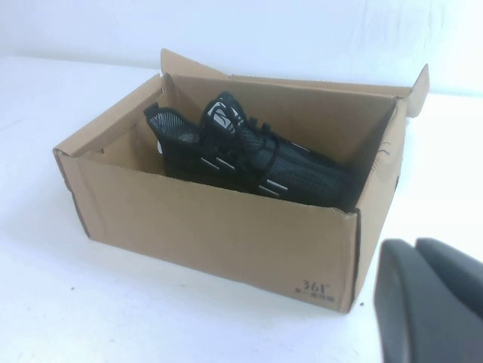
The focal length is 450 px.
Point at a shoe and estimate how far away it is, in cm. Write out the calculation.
Position in the image: (227, 153)
Edges: (148, 124), (334, 161)
Size in pixels = √((334 - 148)² + (161 - 124)²) = 190 px
Actual size ≈ 22.9 cm
Depth = focal length · actual size / size in pixels = 450 · 22.9 / 190 = 54.2 cm
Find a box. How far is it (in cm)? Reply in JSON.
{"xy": [307, 253], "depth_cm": 40.1}
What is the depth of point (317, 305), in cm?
44.0
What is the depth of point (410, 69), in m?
0.80
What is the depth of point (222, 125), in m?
0.52
